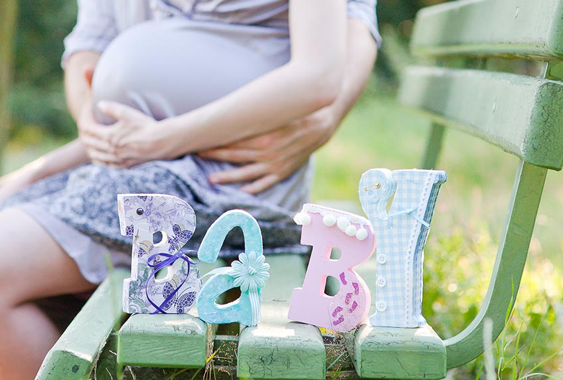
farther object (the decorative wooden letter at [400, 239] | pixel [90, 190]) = pixel [90, 190]
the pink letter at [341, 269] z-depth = 968 millimetres
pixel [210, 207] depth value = 1215 millimetres
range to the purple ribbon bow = 969 millimetres
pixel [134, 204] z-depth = 967 millimetres
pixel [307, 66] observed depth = 1177 millimetres
